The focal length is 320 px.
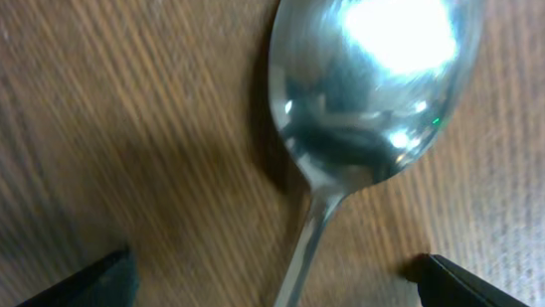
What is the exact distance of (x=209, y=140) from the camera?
3.28 inches

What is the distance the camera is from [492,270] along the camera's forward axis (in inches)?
3.81

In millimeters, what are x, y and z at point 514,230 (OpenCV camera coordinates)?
(70, 22, 92)

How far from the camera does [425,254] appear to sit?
9.5 centimetres

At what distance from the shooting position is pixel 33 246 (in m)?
0.095

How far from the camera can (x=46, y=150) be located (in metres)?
0.084

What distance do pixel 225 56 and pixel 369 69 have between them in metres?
0.033

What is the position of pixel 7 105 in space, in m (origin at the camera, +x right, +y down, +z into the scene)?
(-0.066, -0.012, 0.080)

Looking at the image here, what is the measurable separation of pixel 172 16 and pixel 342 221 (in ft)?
0.224

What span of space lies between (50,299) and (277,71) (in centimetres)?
6.7

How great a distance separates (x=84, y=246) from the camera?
95mm

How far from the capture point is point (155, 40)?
75 millimetres

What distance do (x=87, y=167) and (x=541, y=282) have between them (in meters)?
0.138

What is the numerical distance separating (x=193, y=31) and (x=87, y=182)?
5.0 centimetres

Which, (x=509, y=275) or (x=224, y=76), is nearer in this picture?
(x=224, y=76)

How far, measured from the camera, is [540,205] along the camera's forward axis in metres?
0.089

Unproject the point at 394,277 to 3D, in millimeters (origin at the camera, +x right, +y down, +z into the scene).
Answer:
(37, 38, 98)

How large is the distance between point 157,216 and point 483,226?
93mm

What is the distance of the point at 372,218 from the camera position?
0.091 m

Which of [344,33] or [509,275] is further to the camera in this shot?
[509,275]

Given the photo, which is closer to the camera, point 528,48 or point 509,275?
point 528,48
